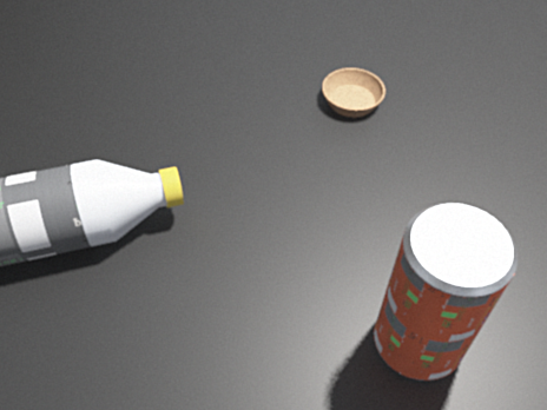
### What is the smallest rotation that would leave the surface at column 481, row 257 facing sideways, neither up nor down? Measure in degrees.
90 deg

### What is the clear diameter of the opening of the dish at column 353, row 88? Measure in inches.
2.2 inches

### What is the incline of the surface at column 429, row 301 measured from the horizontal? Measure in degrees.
90 deg

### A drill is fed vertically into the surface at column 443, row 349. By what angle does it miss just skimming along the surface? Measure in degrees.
0 deg

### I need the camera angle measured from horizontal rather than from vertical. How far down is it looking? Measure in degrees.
51 deg

